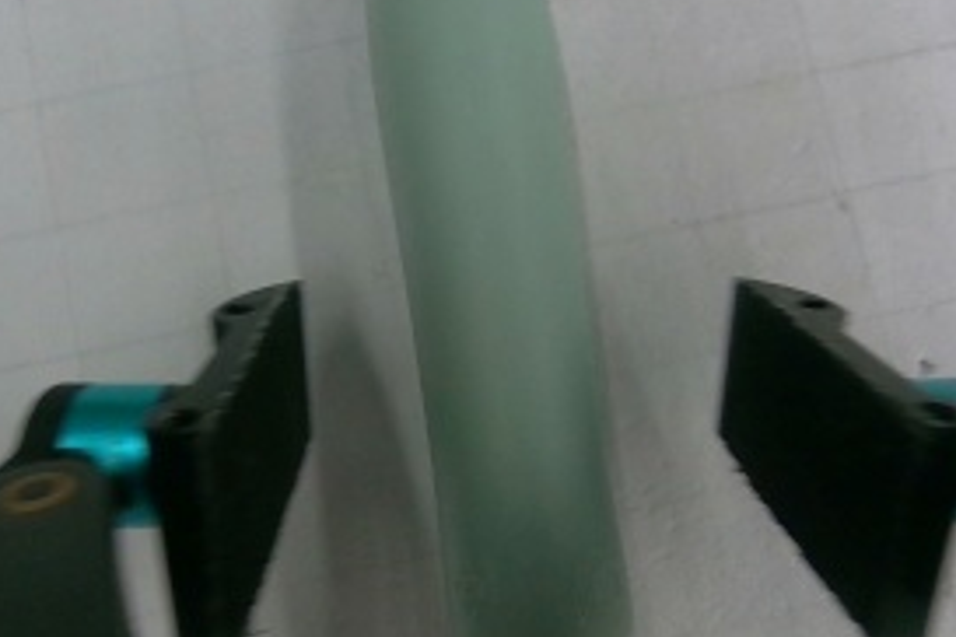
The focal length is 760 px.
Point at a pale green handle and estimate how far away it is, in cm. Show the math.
Position in the image: (467, 61)
Edges: (407, 285), (584, 260)
Apparent size = √((584 − 407)² + (285 − 260)²) = 179 px
True size ≈ 2.2 cm
Depth = focal length × true size ÷ apparent size = 760 × 2.2 ÷ 179 = 9.3 cm
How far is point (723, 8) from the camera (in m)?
0.117
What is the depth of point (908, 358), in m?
0.112
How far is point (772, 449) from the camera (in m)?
0.084
